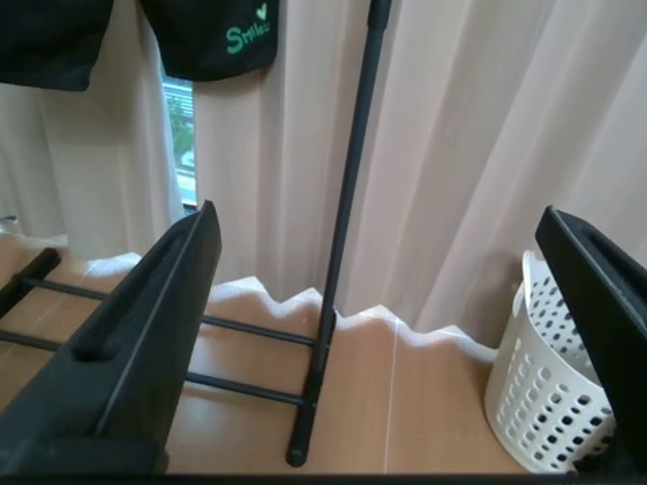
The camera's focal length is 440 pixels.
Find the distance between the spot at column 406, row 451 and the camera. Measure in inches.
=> 35.1 in
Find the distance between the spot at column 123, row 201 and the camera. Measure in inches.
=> 43.4 in
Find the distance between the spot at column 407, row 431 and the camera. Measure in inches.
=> 36.6 in
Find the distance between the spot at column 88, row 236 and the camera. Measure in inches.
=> 45.0 in
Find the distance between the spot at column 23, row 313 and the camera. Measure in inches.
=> 41.5 in
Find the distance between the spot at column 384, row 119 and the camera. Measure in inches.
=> 31.9 in
